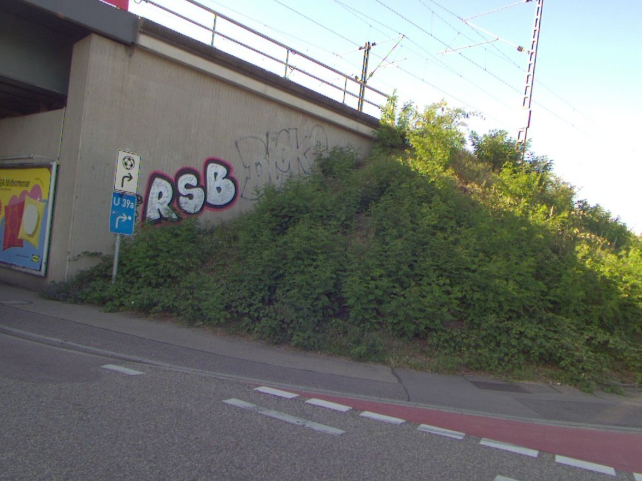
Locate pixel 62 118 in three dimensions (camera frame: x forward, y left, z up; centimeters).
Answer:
(1353, 641, 289)

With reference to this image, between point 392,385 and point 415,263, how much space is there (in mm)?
3569

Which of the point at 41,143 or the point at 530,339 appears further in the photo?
the point at 41,143

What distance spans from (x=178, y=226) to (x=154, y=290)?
114 inches

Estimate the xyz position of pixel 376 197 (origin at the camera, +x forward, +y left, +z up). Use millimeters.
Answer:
(14765, -1490, 1109)

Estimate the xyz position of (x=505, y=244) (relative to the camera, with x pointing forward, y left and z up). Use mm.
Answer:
(11851, -4030, -104)

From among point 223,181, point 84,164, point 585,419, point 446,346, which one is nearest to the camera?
point 585,419

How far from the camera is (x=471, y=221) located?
42.0 feet

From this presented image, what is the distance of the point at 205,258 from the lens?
13153 mm

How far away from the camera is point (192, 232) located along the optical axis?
48.5ft

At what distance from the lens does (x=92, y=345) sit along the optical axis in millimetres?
8321

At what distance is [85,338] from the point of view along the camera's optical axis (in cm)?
863

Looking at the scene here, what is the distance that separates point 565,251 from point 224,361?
10083mm

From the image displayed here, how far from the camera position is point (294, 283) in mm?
10750

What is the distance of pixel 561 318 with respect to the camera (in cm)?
1075

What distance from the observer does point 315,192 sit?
1369cm

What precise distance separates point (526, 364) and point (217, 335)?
5693mm

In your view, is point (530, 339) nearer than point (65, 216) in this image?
Yes

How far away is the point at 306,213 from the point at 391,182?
2.90 m

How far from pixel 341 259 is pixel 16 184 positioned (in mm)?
9520

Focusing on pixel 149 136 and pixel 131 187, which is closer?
pixel 131 187

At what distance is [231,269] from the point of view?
12.7 metres

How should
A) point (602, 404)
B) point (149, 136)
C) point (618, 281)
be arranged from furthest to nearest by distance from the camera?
point (149, 136) → point (618, 281) → point (602, 404)
